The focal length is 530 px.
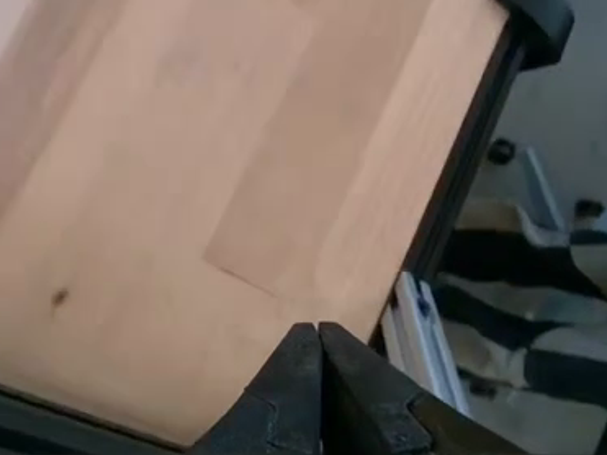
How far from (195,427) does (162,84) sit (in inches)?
5.16

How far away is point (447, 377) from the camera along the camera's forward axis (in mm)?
205

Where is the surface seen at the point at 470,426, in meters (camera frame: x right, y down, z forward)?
(0.020, 0.024, 0.063)

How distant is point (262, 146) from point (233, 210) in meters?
0.028

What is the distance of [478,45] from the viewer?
0.262m

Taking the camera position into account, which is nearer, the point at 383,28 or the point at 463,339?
the point at 383,28

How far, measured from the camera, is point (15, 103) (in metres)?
0.166

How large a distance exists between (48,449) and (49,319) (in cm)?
4.2

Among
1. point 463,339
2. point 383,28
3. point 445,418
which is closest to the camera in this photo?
point 445,418

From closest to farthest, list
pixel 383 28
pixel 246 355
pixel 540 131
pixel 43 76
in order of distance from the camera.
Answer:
1. pixel 43 76
2. pixel 246 355
3. pixel 383 28
4. pixel 540 131

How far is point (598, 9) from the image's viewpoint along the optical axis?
1534 mm

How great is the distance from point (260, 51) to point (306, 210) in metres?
0.065

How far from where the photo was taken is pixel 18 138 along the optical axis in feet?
0.549

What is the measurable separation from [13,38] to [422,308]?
0.188m

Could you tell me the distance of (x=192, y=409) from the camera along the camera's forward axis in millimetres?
201

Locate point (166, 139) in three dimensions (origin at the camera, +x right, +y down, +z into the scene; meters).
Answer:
(-0.050, -0.032, 0.191)

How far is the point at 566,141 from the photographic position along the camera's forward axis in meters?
1.503

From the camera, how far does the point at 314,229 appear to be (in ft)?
0.735

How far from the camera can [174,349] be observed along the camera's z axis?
0.196 metres

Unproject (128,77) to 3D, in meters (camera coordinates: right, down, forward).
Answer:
(-0.061, -0.052, 0.184)

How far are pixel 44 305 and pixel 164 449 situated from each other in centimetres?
6.9

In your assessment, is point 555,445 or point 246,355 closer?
point 246,355

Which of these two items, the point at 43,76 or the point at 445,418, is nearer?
the point at 445,418
